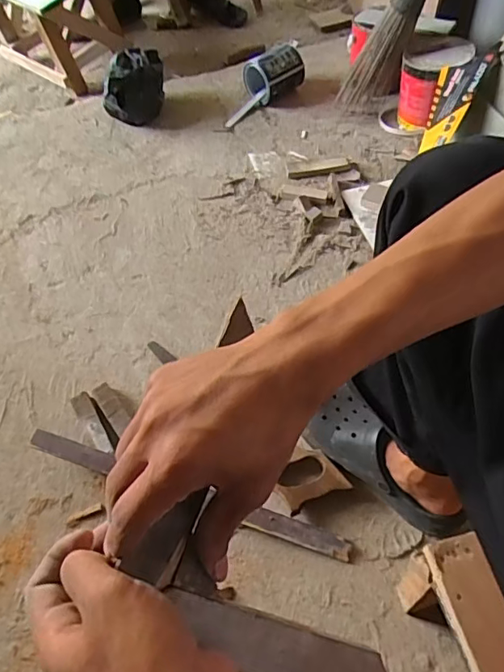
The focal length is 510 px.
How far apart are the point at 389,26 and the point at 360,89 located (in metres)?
0.155

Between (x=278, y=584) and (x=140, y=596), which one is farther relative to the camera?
(x=278, y=584)

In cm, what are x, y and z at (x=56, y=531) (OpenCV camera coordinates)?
(-28.9, 29.0, 74.8)

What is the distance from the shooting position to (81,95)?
59.27 inches

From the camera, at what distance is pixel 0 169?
4.149ft

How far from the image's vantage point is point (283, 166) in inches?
45.89

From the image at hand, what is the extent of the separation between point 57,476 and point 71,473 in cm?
2.2

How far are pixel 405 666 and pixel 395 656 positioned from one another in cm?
1.5

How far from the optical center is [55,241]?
3.609 feet

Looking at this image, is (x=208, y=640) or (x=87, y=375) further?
(x=87, y=375)

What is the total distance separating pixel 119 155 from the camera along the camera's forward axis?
4.139 feet

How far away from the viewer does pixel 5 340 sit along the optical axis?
0.959 m

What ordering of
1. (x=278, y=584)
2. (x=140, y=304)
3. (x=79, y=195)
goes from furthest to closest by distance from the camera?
1. (x=79, y=195)
2. (x=140, y=304)
3. (x=278, y=584)

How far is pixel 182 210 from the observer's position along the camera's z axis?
111.9 cm

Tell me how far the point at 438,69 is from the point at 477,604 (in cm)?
106.4

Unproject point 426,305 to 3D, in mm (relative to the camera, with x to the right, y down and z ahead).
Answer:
(96, -17, 280)

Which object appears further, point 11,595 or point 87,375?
point 87,375

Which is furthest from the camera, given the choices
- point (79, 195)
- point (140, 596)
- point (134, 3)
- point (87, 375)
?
point (134, 3)

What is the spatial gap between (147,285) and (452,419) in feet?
2.332

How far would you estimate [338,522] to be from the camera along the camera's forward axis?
714 mm

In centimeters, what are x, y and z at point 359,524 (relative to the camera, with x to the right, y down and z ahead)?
(15.1, 26.6, 71.3)

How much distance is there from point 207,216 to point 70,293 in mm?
333

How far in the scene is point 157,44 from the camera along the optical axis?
5.056ft
